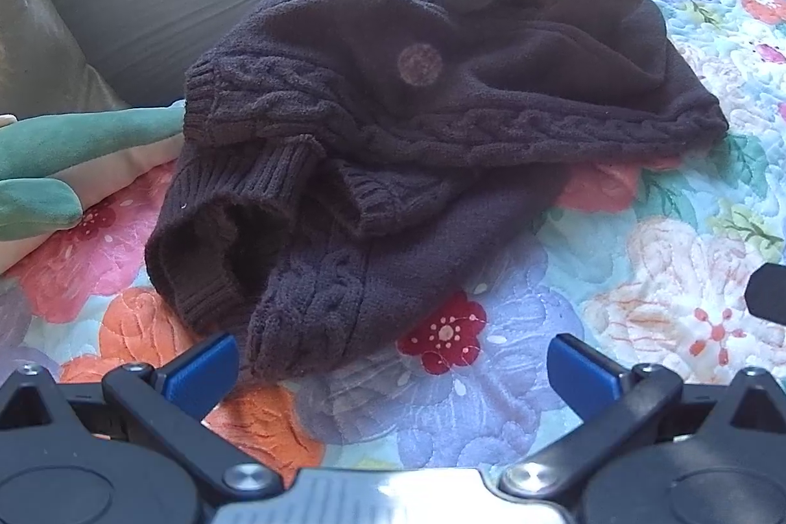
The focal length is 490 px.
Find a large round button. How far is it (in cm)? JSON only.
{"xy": [418, 65], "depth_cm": 29.1}
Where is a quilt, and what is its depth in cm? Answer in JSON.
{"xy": [673, 277], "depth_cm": 25.9}
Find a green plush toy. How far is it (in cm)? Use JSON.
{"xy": [13, 193], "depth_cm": 23.0}
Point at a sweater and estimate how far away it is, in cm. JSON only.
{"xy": [420, 115], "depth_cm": 29.3}
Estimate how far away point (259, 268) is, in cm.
26.5
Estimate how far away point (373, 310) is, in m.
0.23
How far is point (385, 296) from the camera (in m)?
0.24
